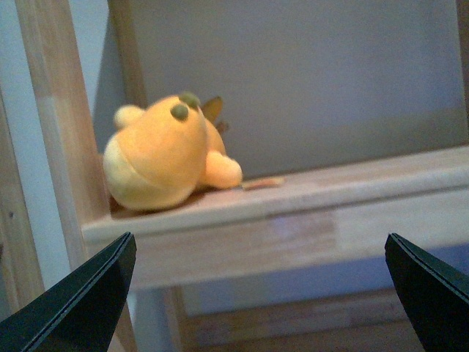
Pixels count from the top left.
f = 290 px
1. In gripper-forward terms, how far away is the orange-yellow plush toy at (165, 158) from the tips, in cm? Leave out the unit.
17.4
2. Depth of the wooden shelf board at (294, 212) from the viewer, in cm? Leave out the unit.
27.8
3. How far ahead of the fingertips, along the approach axis, is the upright post at (62, 124), in cm? Leave out the unit.
19.8
4. does the gripper need to shift right to line up with the wooden shelf board at (294, 212)
Yep
5. lateral offset of the upright post at (62, 124) from the gripper fingers, in cm?
left by 17.8
6. In this wrist-cam shot, is the orange-yellow plush toy at (165, 158) on the left or the right side of the fingers?
left
